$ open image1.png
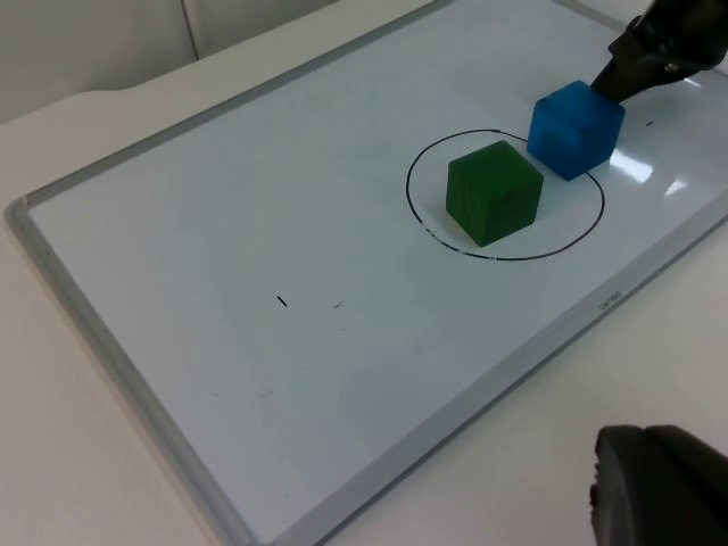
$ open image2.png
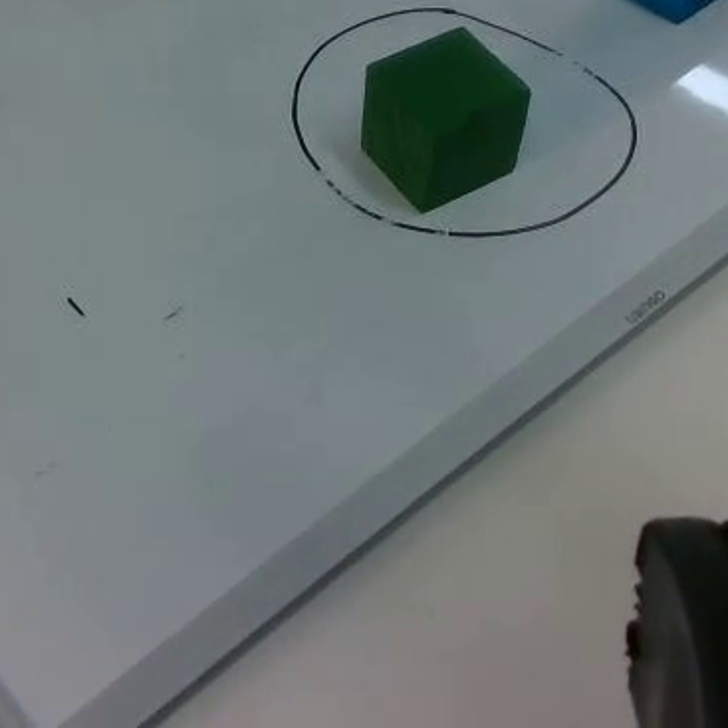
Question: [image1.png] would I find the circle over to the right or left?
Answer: right

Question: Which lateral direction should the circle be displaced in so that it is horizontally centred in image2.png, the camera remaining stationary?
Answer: left

